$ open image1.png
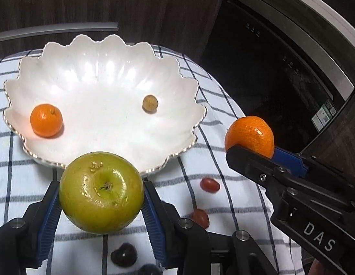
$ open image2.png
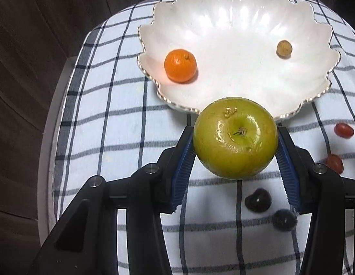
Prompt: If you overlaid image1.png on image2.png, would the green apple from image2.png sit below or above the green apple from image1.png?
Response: Above.

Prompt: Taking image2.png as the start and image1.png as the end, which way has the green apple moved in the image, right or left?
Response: Left.

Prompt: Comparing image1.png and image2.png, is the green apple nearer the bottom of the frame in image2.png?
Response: No.

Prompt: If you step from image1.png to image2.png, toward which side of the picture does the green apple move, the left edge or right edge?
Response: Right edge.

